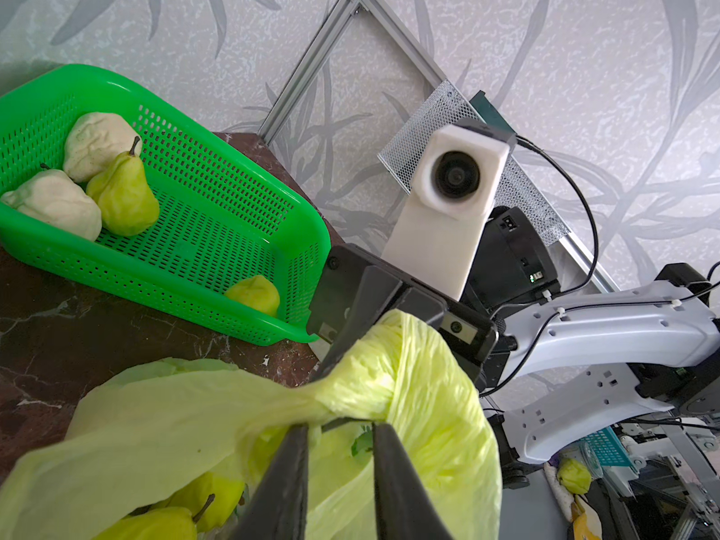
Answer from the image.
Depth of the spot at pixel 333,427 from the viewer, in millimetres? It's about 100 mm away.
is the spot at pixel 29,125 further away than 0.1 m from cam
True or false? True
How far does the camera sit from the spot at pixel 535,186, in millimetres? Roughly 621 mm from the viewpoint.
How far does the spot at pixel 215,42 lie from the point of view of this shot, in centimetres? That's 49.4 cm.
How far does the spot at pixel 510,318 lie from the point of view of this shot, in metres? 0.292 m, roughly.
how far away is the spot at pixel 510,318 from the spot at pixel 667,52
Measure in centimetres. 59.9 cm or so.
